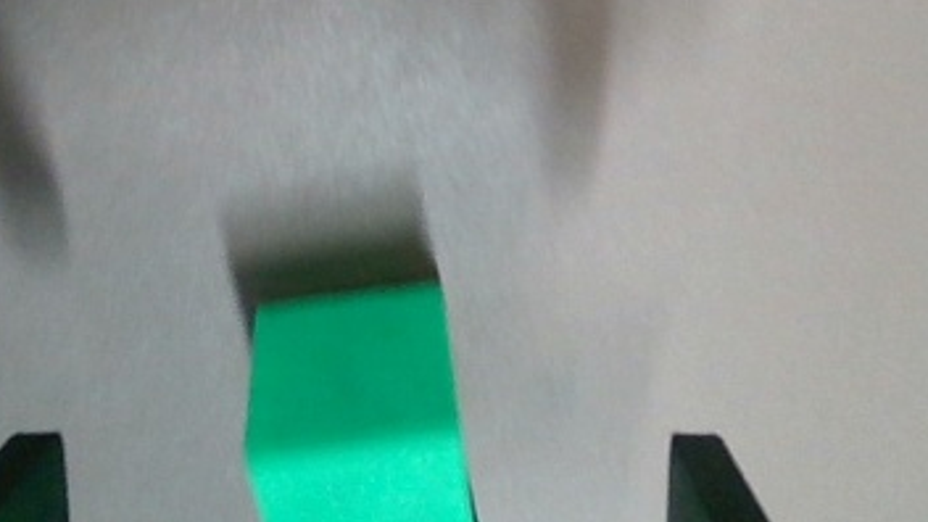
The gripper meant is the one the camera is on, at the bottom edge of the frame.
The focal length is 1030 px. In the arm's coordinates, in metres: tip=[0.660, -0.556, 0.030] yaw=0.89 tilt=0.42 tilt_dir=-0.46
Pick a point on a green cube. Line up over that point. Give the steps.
Green cube: pixel (336, 257)
Spot straight below the gripper: (369, 483)
Offset right in the image ≈ -0.003 m
Offset up in the image ≈ 0.020 m
Image right, in the arm's axes = (cos(yaw), sin(yaw)) = (cos(0.89), sin(0.89)) = (0.629, 0.777)
Image up, in the arm's axes = (-sin(yaw), cos(yaw)) = (-0.777, 0.629)
Move = offset right × image right + offset up × image up = -0.003 × (0.629, 0.777) + 0.020 × (-0.777, 0.629) = (-0.017, 0.010) m
Goal = tip + move = (0.660, -0.556) + (-0.017, 0.010) = (0.643, -0.546) m
Distance to move = √((-0.017)² + 0.010²) = 0.01972 m
Lined up to begin with (within 0.02 m)? 0.01972 < 0.02, so yes
